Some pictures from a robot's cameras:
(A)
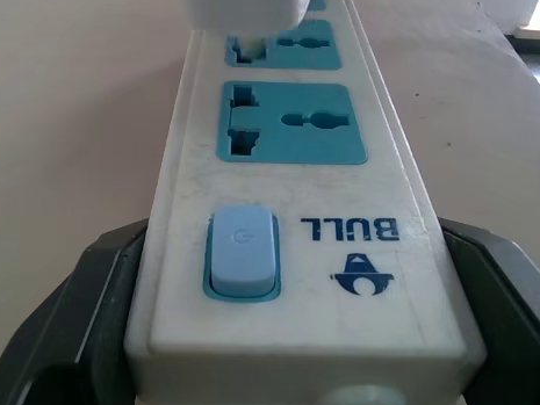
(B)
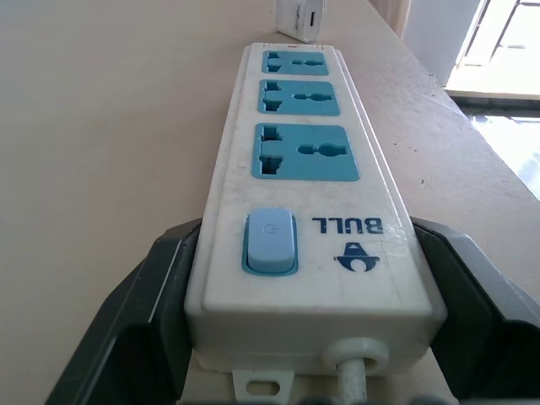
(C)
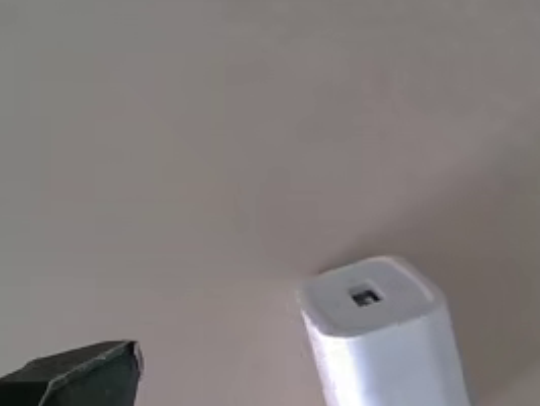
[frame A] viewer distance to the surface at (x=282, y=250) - 8 cm
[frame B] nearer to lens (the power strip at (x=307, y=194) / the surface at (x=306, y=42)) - the power strip at (x=307, y=194)
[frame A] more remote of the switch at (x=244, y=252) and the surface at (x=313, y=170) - the surface at (x=313, y=170)
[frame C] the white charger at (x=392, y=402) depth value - 14 cm
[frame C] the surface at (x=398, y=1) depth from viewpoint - 17 cm
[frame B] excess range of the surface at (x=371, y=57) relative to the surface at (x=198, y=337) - 20 cm
